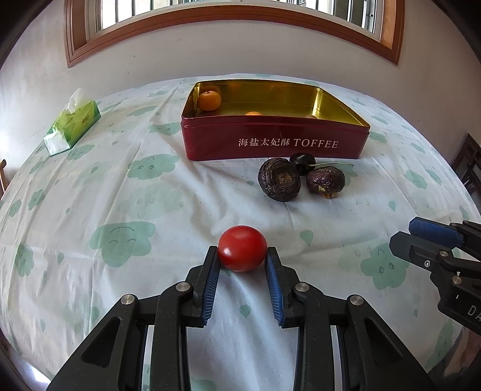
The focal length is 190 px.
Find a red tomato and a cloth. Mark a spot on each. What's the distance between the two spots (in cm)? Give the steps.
Red tomato: pixel (243, 246), depth ≈ 10.6 cm
Cloth: pixel (338, 251), depth ≈ 13.1 cm
Offset across the image ≈ 7.8 cm
Depth offset = 13.1 − 10.6 = 2.5 cm
Total distance = √(offset across the image² + depth offset²) = √(7.8² + 2.5²) = 8.2 cm
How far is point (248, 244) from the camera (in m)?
0.11
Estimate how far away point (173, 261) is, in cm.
12.4
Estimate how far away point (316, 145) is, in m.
0.20
